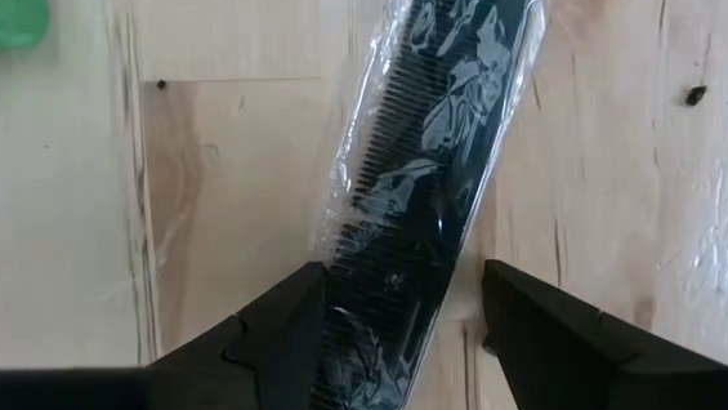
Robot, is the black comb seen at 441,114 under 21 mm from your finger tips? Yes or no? No.
